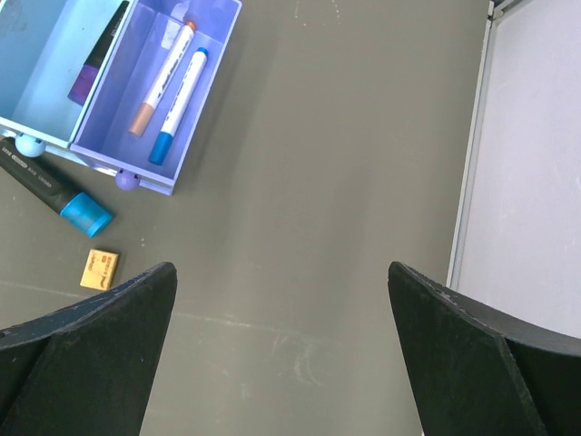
Q: fingertips to the black marker at column 37, row 174, forward component along the gripper's pointing direction only?
A: Approx. 6 in
Q: How far does the black marker at column 37, row 174 sit to either side of the jaws?
A: Left: 8 in
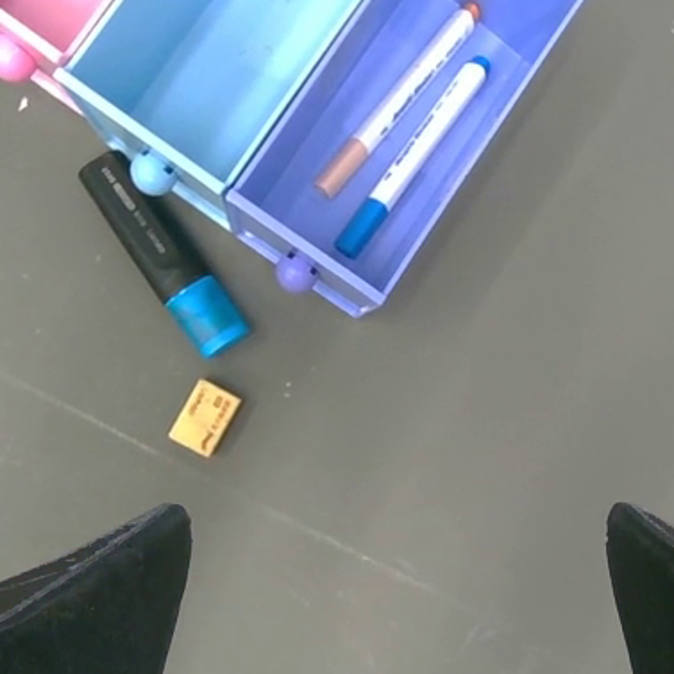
Q: fingertips to the pink bin at column 34, row 38, forward component along the gripper's pointing direction only?
A: Approx. 8 in
Q: How far does the tan block at column 206, row 417 sit to either side of the jaws?
A: Left: 4 in
